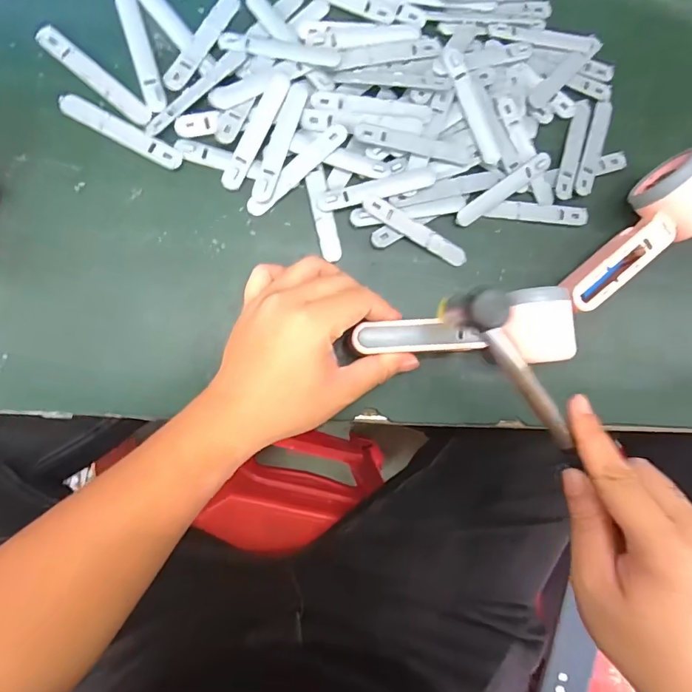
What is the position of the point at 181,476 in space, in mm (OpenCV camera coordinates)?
(-100, 79, 275)

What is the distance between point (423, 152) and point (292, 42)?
13.5cm

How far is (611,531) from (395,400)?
0.162 meters

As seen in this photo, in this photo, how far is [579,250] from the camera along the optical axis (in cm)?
39.2

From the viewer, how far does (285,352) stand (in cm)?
27.8

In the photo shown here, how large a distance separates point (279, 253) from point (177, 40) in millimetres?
179

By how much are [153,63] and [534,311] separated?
338 mm

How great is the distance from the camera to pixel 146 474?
0.278 meters

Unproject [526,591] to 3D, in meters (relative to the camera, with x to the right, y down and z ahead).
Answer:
(0.177, 0.242, 0.446)

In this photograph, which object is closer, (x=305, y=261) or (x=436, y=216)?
(x=305, y=261)

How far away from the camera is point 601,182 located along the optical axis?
1.275 feet

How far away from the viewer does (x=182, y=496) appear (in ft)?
0.909

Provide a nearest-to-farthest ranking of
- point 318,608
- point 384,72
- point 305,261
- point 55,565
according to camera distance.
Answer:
point 55,565 < point 305,261 < point 384,72 < point 318,608

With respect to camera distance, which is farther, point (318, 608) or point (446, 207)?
point (318, 608)

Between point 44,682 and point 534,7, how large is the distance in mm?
594

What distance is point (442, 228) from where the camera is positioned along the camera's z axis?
0.369 meters

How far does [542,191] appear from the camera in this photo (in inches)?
15.02

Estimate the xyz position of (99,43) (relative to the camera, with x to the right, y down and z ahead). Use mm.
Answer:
(-184, -226, 339)

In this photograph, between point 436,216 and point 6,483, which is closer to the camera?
point 436,216

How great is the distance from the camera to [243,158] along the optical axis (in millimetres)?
344

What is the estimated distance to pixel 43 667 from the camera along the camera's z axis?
0.248 m

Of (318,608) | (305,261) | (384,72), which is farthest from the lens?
(318,608)

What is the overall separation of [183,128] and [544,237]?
303 mm
